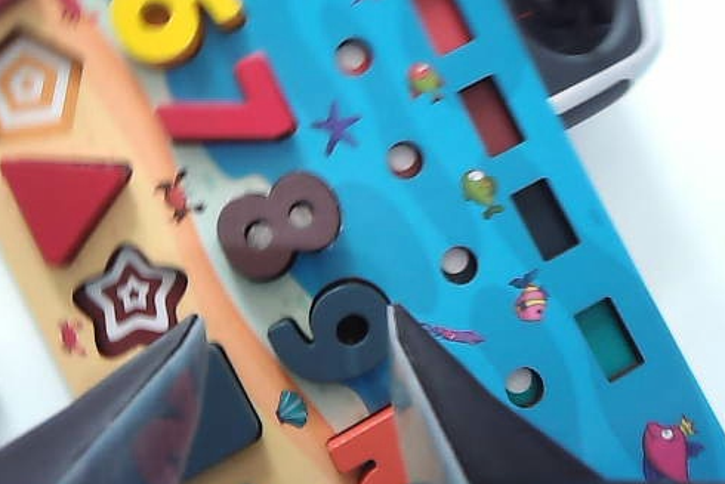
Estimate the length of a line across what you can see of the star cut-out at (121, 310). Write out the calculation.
Actual size ≈ 3.1 cm
Edge pixels: (94, 338), (165, 266)
Size in the image = √((165 − 94)² + (338 − 266)²) = 101 px
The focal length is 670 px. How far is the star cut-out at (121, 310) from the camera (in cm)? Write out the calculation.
Depth = focal length × actual size ÷ size in the image = 670 × 3.1 ÷ 101 = 20.6 cm
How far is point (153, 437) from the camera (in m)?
0.09
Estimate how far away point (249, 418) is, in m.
0.20
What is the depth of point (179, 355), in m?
0.10
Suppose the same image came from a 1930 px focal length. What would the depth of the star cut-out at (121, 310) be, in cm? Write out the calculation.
Depth = focal length × actual size ÷ size in the image = 1930 × 3.1 ÷ 101 = 59.2 cm
